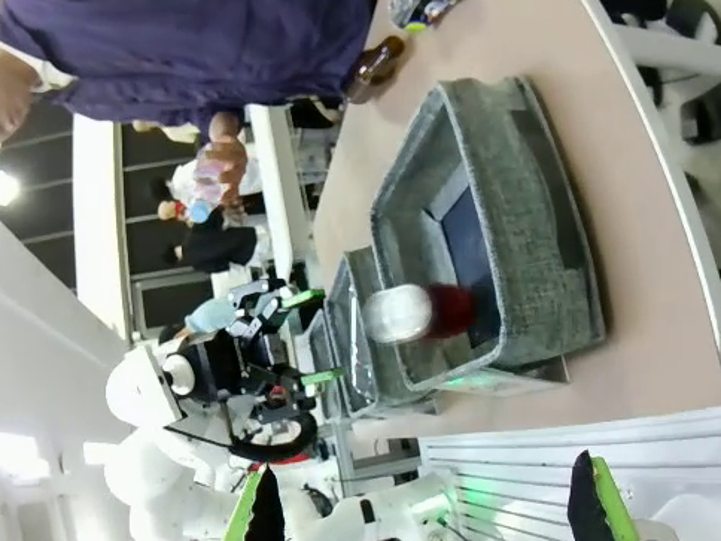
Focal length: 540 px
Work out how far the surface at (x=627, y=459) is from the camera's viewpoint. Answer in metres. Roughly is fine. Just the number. 0.51
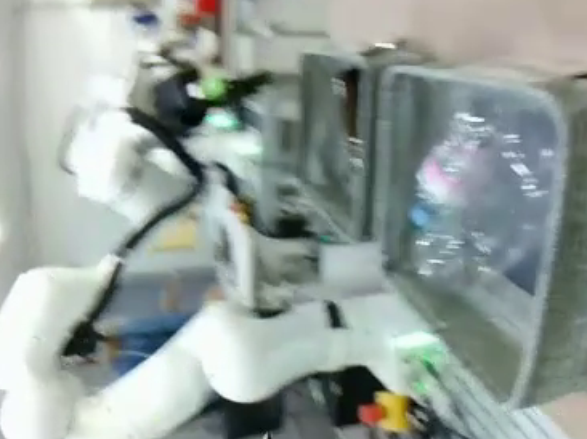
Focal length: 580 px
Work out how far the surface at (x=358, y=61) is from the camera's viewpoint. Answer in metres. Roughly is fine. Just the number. 0.62
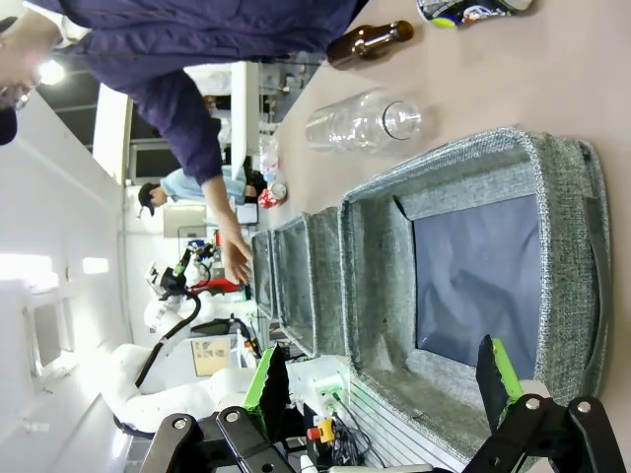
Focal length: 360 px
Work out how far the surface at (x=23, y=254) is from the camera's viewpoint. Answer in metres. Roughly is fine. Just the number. 2.24
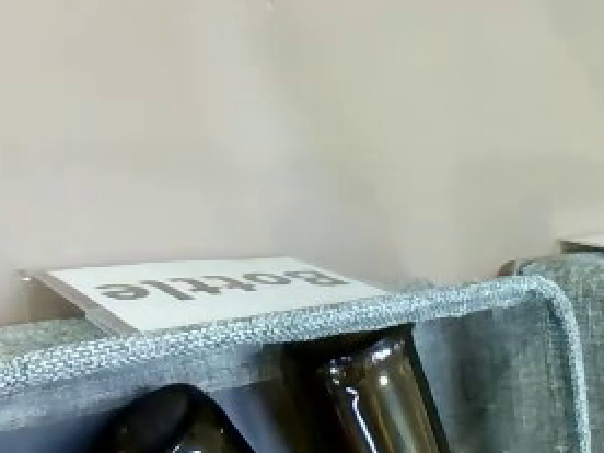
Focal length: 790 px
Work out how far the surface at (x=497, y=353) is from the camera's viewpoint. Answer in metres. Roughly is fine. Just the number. 0.36
